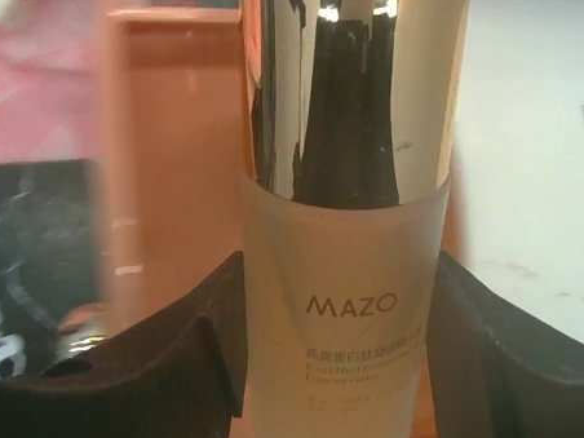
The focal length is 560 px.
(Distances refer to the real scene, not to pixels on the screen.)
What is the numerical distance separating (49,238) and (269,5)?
313 millimetres

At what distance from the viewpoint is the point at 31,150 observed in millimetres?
260

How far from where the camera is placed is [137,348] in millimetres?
85

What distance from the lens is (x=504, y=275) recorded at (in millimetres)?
152

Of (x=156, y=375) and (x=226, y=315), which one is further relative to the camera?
(x=226, y=315)

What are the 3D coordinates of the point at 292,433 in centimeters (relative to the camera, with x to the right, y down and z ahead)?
(0.1, 5.0, 13.3)

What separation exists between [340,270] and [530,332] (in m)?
0.037

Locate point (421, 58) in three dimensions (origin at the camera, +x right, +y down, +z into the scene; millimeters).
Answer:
(22, -27, 92)

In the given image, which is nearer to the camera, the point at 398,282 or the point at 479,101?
the point at 398,282

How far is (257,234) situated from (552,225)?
0.092 m

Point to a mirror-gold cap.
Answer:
(349, 197)

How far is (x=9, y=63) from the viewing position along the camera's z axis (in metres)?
0.244

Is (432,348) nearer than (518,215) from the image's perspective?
Yes

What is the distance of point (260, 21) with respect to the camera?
9.4 cm

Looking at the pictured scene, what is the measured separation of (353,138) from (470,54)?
0.267 feet

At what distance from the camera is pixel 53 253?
0.367 m

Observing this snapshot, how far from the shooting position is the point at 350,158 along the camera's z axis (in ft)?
0.320

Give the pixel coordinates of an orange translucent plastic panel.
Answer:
(163,158)

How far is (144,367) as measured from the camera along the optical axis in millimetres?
73
